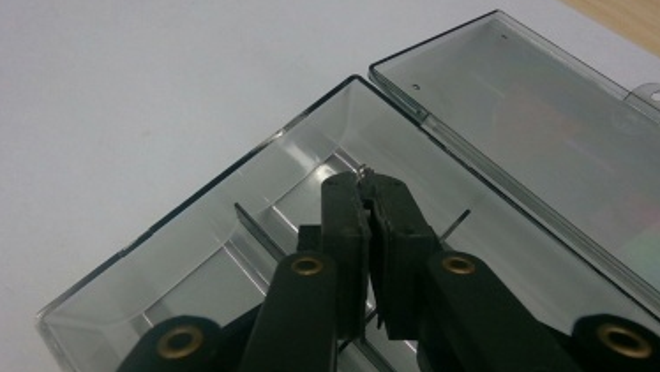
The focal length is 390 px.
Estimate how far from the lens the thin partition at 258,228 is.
~14.8 centimetres.

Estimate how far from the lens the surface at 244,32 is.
~20.2 centimetres.

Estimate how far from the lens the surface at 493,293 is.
~6.3 centimetres.

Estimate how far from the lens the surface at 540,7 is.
~22.0 centimetres.

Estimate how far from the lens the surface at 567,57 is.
~20.2 centimetres.

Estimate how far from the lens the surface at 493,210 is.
~15.8 centimetres.

